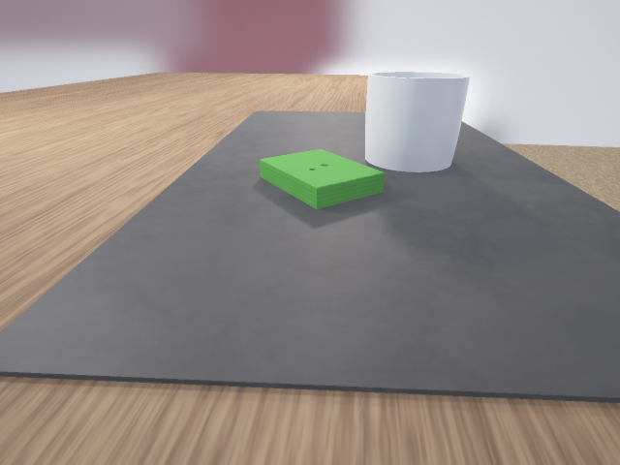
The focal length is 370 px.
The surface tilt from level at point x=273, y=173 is 90°.
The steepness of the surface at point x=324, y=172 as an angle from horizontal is 0°.
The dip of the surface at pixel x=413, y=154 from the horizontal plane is 86°.
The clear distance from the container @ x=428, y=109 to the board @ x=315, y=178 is 0.048 m.
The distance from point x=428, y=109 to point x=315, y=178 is 0.138 m.
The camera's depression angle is 27°.
